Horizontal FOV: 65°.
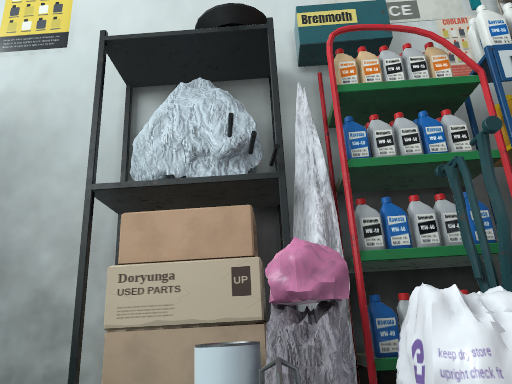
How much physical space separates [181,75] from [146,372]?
122.3 centimetres

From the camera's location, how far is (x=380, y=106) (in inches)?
62.12

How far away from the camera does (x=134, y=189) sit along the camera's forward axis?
54.09 inches

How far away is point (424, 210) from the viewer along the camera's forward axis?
1331mm

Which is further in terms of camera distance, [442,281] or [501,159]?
[442,281]

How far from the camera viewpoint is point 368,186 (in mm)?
1564

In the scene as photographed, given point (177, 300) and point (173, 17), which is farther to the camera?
point (173, 17)

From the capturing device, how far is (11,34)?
2015 mm

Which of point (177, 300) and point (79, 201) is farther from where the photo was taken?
point (79, 201)

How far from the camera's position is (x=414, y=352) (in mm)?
775

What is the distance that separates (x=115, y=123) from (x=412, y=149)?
1.27 meters

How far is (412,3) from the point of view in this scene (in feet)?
6.42

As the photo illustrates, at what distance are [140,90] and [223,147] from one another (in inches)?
27.19

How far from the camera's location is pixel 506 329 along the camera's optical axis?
0.69m

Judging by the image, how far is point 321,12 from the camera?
1.77 meters

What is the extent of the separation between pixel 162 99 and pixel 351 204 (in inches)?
40.68

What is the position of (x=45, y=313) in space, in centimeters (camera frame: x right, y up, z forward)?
(-82.4, -47.5, 156.5)

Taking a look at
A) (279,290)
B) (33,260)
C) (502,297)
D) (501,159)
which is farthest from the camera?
(33,260)

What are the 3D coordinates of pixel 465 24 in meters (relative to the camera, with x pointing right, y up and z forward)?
(0.998, 0.798, 1.905)

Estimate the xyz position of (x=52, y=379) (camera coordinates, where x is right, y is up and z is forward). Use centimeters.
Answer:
(-75.6, -69.7, 148.6)

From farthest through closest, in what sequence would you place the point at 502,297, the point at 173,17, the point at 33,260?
1. the point at 173,17
2. the point at 33,260
3. the point at 502,297

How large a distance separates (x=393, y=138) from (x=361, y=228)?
357 millimetres

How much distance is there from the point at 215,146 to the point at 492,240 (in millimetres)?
975
